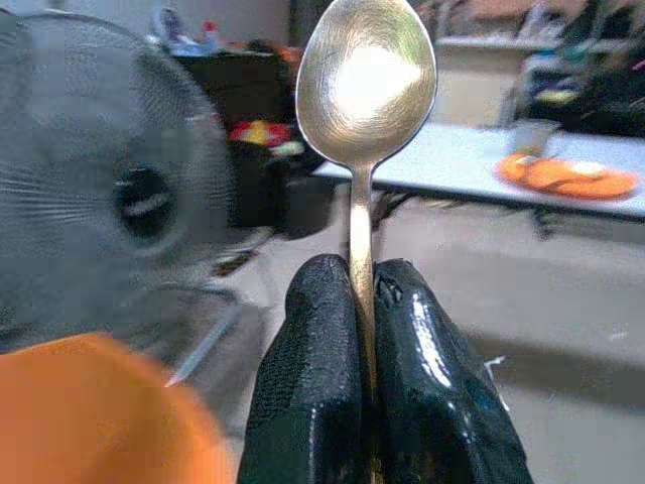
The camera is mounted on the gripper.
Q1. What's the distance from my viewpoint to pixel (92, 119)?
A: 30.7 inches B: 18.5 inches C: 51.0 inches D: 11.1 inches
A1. B

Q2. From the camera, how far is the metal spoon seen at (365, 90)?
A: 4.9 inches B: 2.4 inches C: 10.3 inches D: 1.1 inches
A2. A

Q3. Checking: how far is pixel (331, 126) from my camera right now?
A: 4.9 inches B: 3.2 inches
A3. A

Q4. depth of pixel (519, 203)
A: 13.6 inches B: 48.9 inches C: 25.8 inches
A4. C

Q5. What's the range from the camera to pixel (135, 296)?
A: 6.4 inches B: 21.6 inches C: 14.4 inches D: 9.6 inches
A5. B

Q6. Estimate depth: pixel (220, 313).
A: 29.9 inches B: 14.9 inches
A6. A

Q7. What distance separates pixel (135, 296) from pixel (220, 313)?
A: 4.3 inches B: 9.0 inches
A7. B

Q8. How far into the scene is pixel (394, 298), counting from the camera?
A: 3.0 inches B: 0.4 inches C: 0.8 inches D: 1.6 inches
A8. A

